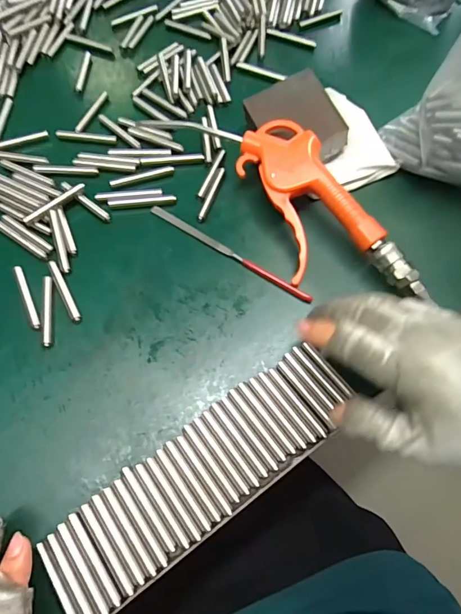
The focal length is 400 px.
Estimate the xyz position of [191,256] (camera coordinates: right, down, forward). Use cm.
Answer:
(-3.2, -4.2, 33.2)

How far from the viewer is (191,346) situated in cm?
30.1

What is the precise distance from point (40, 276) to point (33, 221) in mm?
53

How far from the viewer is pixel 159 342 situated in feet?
0.993

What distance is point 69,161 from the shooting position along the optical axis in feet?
1.218

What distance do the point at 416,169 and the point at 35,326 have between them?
0.341 metres

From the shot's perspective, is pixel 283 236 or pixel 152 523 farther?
pixel 283 236

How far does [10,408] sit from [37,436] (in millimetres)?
29

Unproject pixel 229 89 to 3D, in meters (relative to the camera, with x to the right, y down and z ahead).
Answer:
(-0.001, -0.227, 0.415)

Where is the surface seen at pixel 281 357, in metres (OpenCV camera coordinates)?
(0.037, 0.037, 0.293)

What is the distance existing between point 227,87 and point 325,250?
0.688 ft

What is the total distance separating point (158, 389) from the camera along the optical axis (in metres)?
0.289

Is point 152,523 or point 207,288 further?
point 207,288

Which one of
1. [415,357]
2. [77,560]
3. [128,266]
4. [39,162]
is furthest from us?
[39,162]

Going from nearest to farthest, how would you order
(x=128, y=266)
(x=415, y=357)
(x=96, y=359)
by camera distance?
(x=415, y=357) < (x=96, y=359) < (x=128, y=266)

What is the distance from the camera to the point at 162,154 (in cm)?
37.4

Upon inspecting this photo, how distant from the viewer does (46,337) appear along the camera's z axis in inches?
11.76

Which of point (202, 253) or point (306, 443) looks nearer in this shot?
point (306, 443)

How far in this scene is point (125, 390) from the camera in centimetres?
28.8

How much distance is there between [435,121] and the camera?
32.2cm

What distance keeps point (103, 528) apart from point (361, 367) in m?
0.186

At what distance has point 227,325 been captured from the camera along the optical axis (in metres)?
0.309

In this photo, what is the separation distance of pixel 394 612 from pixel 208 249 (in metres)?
0.350
